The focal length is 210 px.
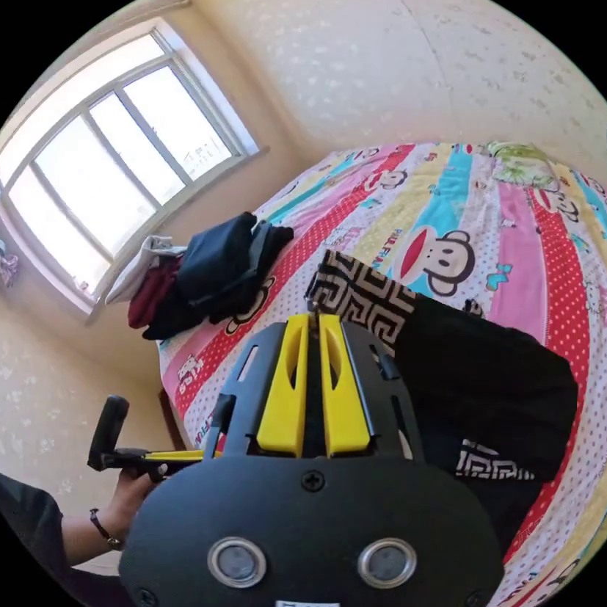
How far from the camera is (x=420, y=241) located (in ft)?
1.277

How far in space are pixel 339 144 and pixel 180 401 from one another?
1.580 m

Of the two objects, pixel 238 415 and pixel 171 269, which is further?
pixel 171 269

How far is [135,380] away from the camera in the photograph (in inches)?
50.40

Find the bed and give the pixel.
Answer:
(525,257)

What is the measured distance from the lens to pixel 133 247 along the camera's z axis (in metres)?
1.053

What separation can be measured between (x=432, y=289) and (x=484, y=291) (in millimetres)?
94

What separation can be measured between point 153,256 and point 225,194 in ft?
3.261

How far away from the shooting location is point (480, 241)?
32.0cm

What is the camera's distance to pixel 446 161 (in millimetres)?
592

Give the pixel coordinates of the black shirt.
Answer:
(485, 385)

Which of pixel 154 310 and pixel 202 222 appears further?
pixel 202 222

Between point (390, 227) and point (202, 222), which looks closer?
point (390, 227)

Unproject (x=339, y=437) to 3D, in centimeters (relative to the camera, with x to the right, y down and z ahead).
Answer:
(1.1, 4.3, 5.6)

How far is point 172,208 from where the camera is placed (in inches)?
44.23

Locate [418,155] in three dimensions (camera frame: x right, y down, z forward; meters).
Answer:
(0.499, -0.680, 0.708)

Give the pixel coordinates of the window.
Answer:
(100,176)

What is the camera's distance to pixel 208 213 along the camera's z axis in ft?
3.995

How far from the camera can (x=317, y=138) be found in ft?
3.959

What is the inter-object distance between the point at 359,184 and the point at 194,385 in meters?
0.835
